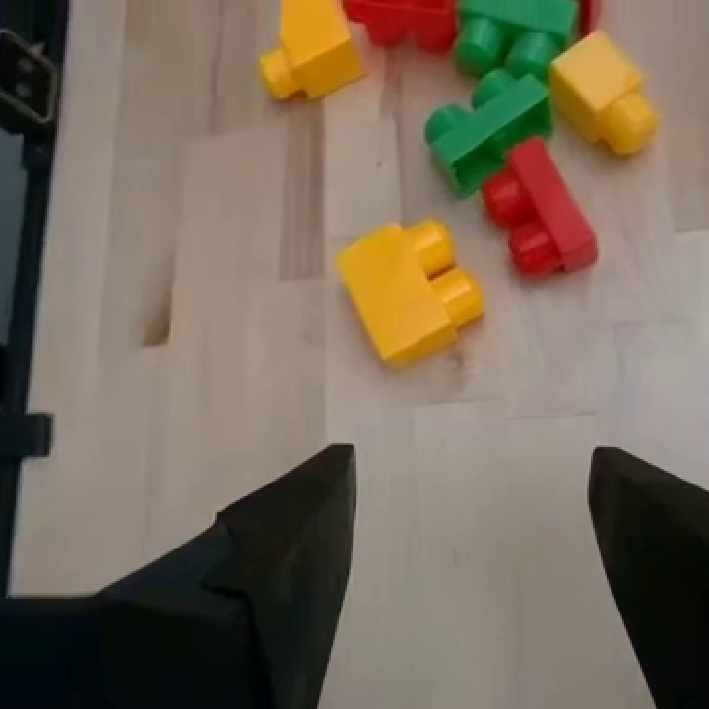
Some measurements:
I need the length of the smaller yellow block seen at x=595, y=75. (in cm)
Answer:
My estimate is 6.2 cm.
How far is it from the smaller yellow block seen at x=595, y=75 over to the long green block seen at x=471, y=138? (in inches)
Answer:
My estimate is 2.7 in.
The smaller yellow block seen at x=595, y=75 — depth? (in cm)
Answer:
Estimated at 31.6 cm.
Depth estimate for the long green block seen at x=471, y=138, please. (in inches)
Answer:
About 12.6 in from the camera.
